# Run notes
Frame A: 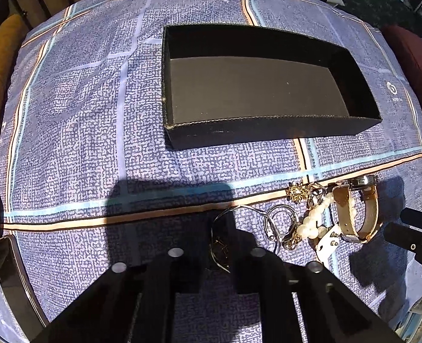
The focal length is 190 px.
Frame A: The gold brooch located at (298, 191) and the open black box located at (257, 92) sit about 3.7 in from each other.
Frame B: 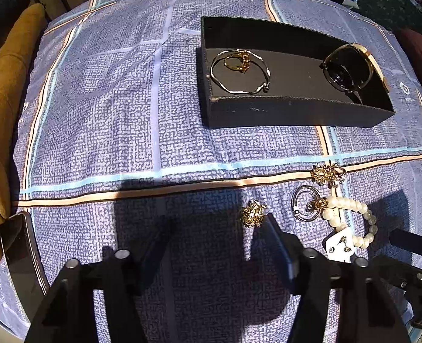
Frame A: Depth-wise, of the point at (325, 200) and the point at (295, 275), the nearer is the point at (295, 275).
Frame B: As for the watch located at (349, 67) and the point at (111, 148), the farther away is the watch located at (349, 67).
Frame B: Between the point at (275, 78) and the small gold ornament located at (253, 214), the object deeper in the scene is the point at (275, 78).
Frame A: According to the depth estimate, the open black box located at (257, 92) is 6.1 in from the camera.
